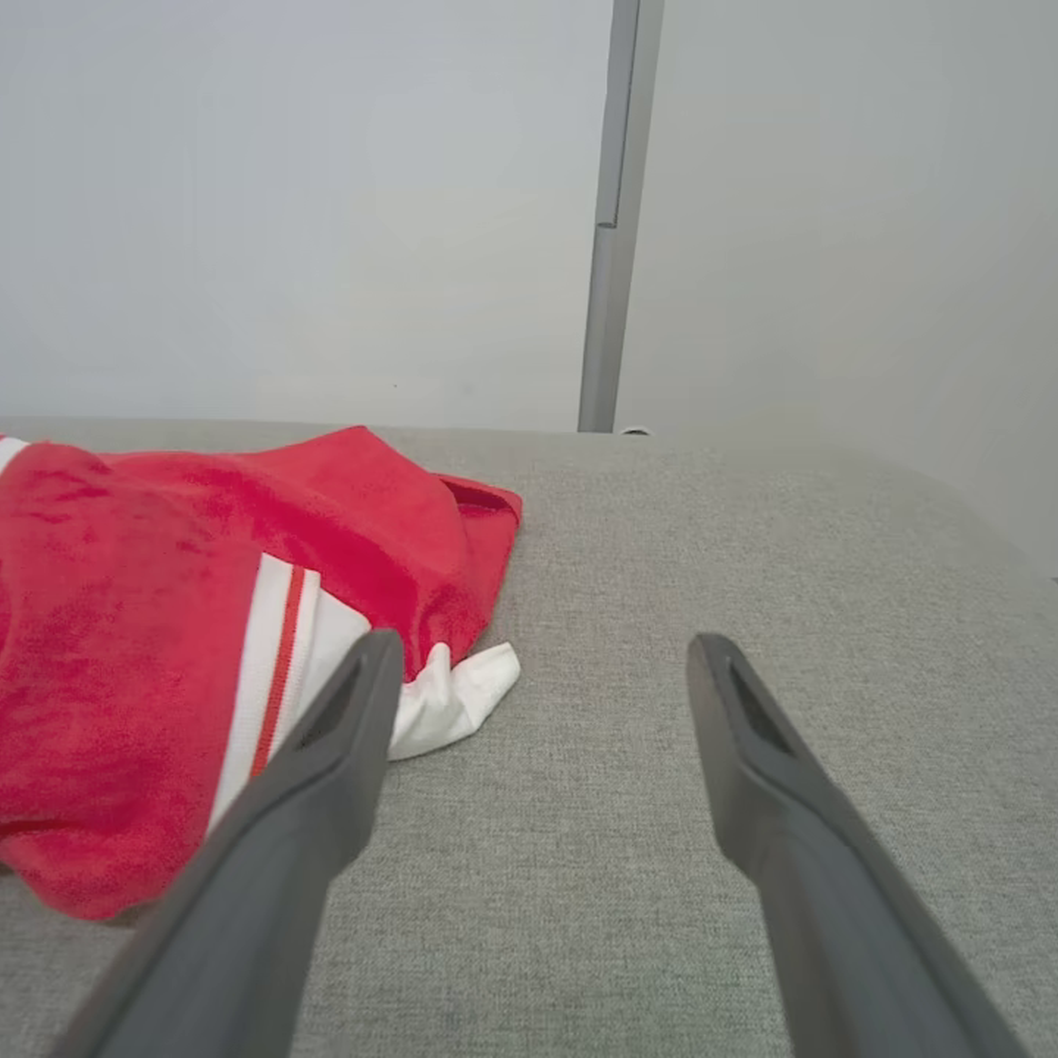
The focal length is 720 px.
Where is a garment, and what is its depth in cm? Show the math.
Location: (84, 616)
Endpoints: (59, 444), (59, 908)
Size in the image = 908 - 444 = 464 px
Actual size ≈ 10.7 cm
Distance = focal length · actual size / size in the image = 720 · 10.7 / 464 = 16.6 cm
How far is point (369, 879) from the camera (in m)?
0.188
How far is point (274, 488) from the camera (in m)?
0.244
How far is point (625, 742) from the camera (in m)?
0.230
